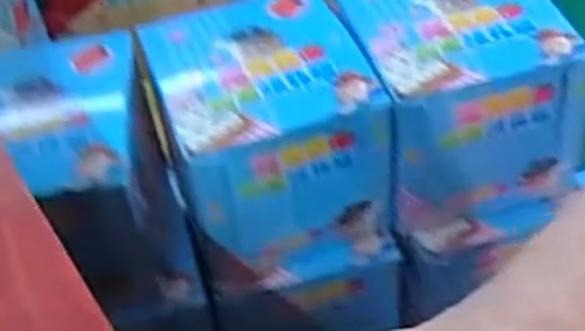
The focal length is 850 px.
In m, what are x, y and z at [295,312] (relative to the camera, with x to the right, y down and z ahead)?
(0.002, 0.115, 0.668)

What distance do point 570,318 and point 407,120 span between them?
35.5 centimetres

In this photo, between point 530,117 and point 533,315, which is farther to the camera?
point 530,117

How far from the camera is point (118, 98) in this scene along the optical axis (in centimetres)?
60.9

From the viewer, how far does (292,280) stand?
0.646m

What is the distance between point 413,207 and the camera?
64.2 cm

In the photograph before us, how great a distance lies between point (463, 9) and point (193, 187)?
0.241m

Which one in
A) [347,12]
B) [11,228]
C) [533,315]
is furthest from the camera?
[347,12]

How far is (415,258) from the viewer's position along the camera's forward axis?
2.154ft

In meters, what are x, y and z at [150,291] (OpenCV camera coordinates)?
(-0.104, 0.091, 0.620)

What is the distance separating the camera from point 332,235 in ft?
2.101

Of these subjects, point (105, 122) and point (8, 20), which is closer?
point (105, 122)

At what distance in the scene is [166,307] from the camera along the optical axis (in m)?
0.640

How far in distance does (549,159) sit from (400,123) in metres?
0.134

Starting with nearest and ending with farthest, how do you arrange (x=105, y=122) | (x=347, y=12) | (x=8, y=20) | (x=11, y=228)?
(x=11, y=228), (x=105, y=122), (x=347, y=12), (x=8, y=20)

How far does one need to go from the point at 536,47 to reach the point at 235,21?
221mm

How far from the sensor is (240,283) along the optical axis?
63.7cm

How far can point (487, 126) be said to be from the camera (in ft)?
1.989

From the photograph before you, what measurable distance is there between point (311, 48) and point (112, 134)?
6.04 inches

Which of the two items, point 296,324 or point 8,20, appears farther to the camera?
point 8,20

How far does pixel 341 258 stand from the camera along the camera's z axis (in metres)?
0.650

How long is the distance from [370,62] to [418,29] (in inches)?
1.99

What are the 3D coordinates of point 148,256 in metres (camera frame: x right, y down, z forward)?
(-0.101, 0.064, 0.600)
